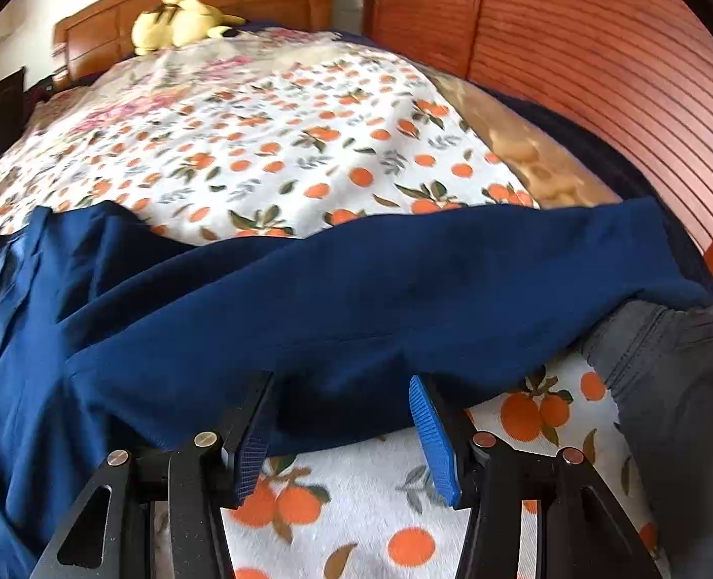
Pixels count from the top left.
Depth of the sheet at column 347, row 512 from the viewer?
The camera is 10.5 centimetres from the sheet at column 347, row 512.
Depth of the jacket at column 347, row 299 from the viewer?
The camera is 13.2 centimetres from the jacket at column 347, row 299.
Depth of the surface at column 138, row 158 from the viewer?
The camera is 28.1 centimetres from the surface at column 138, row 158.
